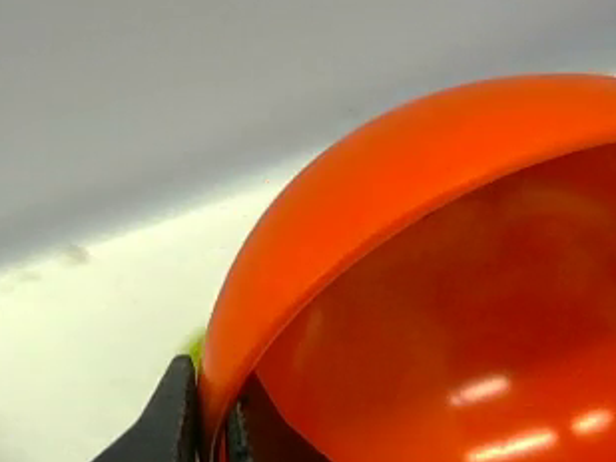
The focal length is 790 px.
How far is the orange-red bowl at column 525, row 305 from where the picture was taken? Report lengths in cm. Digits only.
18.2

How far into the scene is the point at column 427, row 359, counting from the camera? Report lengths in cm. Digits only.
18.3

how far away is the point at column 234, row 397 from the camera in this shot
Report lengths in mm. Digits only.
114

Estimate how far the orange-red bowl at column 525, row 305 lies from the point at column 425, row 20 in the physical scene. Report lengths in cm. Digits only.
32.1

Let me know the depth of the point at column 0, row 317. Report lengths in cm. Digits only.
51.0

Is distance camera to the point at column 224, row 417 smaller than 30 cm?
yes

